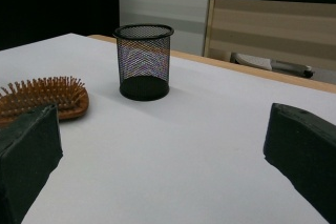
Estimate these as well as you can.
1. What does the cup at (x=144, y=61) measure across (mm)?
77 mm
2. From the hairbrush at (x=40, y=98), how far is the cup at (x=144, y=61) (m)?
0.155 m
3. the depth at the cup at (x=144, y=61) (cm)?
32.1 cm
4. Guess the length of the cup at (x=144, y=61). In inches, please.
5.0 in
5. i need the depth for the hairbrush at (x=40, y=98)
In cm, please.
32.0 cm
